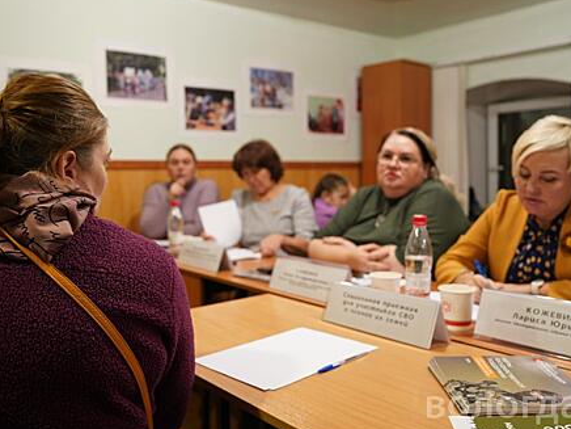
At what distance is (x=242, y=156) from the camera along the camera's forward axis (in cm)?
316

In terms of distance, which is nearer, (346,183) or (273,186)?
(273,186)

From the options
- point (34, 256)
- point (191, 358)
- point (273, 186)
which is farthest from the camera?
point (273, 186)

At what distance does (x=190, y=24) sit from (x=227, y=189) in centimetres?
135

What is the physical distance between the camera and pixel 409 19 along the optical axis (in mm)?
4920

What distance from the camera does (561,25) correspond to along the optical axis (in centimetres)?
444

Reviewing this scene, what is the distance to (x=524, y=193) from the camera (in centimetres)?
165

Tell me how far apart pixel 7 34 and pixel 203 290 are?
7.42ft

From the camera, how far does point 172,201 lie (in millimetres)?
3546

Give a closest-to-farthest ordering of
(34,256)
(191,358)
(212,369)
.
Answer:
(34,256)
(191,358)
(212,369)

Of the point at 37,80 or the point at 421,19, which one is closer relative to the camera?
the point at 37,80

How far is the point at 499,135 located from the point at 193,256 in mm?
4218

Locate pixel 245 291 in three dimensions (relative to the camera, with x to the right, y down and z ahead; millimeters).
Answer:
(-162, 311, 2081)

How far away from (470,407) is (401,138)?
149cm

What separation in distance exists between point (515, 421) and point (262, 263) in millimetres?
1599

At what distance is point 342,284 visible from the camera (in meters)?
1.47

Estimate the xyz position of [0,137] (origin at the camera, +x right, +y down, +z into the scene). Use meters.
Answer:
(-0.43, -0.12, 0.76)

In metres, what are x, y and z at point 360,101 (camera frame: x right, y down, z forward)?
(0.77, -1.15, 5.34)

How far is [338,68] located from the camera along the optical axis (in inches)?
202

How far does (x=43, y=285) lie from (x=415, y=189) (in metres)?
1.78

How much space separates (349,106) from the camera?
17.3 ft

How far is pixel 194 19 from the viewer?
408 centimetres

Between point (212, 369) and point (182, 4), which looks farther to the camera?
point (182, 4)
